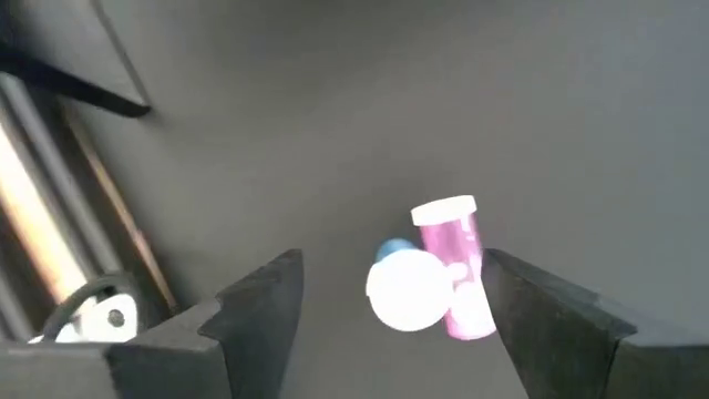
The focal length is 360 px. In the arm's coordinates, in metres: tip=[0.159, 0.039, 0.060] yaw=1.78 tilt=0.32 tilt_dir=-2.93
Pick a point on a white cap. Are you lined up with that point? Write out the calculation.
White cap: at (409, 290)
Spot straight below the gripper: (387, 259)
Gap right in the picture: about 0.007 m
Gap up in the picture: about -0.010 m
Picture right, in the arm's axes = (cos(yaw), sin(yaw)) = (cos(1.78), sin(1.78)) = (-0.208, 0.978)
Picture up, in the arm's axes = (-sin(yaw), cos(yaw)) = (-0.978, -0.208)
Move = gap right * picture right + gap up * picture up = 0.007 * (-0.208, 0.978) + (-0.010) * (-0.978, -0.208) = (0.008, 0.009) m
Goal = tip + move = (0.159, 0.039) + (0.008, 0.009) = (0.167, 0.048) m
Length of the move = sqrt(0.008^2 + 0.009^2) = 0.012 m
Lined up (within 0.02 m)? 0.012 < 0.02, so yes
